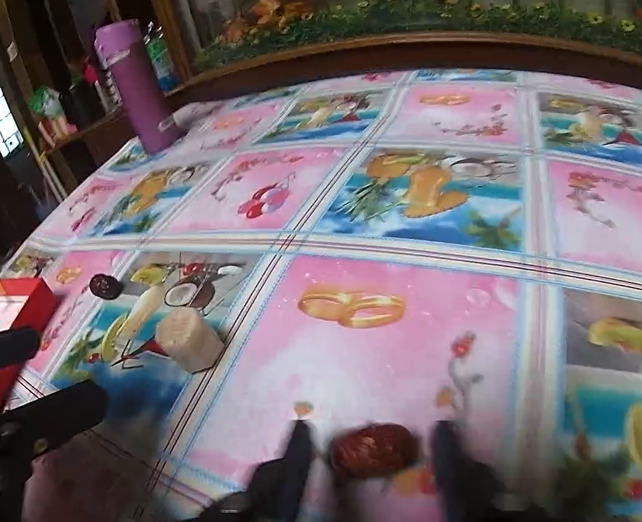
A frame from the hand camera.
Query: Please tell me the depth of the spot at pixel [545, 227] as seen from the camera. (Unit: millimeters) Return JSON.
Result: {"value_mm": 194}
Query: Please compare the spot at pixel [135, 327] and the spot at pixel [347, 303] and say which is nearer to the camera. Return JSON.
Result: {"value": "spot at pixel [347, 303]"}
Query: In this picture, how far from the camera is the spot at pixel [600, 281]? (Unit: millimeters) Return JSON.
Result: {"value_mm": 154}
Query: Please give distance of the spot at pixel [318, 462] from the spot at pixel [320, 225]. (Unit: millimeters) Return JSON.
Result: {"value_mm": 149}
Query: What depth does the camera see the spot at pixel [318, 462] at? (Unit: millimeters) Return JSON.
Result: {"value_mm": 126}
Query: I'm checking: the spot at pixel [104, 218] further than 160 mm from the camera? Return JSON.
Result: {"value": true}
